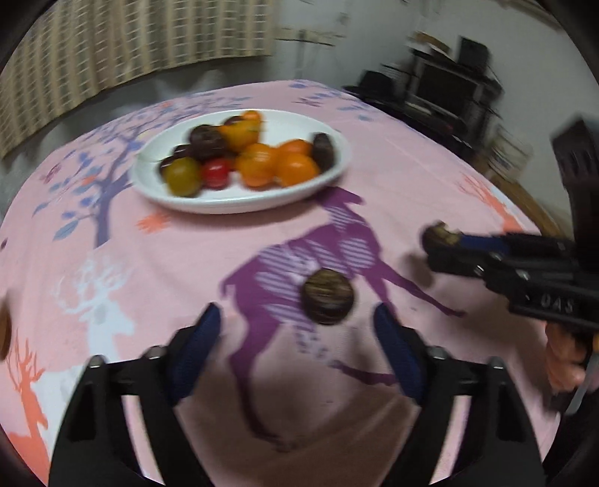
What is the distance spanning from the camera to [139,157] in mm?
212

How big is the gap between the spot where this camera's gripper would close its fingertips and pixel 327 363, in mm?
41

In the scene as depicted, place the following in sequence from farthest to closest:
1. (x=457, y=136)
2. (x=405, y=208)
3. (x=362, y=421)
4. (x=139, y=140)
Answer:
(x=457, y=136)
(x=139, y=140)
(x=405, y=208)
(x=362, y=421)

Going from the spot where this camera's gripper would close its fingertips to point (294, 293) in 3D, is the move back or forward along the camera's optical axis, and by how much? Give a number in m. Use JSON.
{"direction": "forward", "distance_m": 0.027}

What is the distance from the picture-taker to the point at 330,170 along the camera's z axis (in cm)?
21.7

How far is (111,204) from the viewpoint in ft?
0.65

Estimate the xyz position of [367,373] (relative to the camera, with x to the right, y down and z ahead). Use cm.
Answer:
(4.4, 7.8, 12.2)

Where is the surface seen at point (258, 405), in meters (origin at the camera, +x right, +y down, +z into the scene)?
(-0.021, 0.089, 0.106)

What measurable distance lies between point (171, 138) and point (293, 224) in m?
0.23

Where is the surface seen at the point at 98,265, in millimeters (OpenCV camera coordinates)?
(-177, 16, 149)

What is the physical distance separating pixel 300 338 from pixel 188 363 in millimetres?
79

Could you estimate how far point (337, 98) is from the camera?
50.2cm

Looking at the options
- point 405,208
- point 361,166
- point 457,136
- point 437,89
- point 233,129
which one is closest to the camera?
point 233,129

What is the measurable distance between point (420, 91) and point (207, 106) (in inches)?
54.83

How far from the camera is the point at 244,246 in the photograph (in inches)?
6.99

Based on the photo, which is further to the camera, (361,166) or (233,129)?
(361,166)

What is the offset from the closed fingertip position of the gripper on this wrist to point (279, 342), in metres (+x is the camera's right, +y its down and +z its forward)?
(-0.010, 0.024, 0.003)

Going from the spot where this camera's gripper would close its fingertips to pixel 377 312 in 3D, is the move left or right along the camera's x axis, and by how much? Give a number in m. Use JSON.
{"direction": "right", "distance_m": 0.041}

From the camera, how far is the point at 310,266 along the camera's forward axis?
173 mm

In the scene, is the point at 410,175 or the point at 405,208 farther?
the point at 410,175

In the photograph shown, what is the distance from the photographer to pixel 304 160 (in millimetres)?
195

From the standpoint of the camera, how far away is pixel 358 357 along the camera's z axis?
0.13 m

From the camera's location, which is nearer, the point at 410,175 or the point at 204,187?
the point at 204,187

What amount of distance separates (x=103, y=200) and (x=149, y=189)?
0.09 metres

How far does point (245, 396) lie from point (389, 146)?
1.229ft

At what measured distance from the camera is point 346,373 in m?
0.12

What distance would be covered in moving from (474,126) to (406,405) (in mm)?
1381
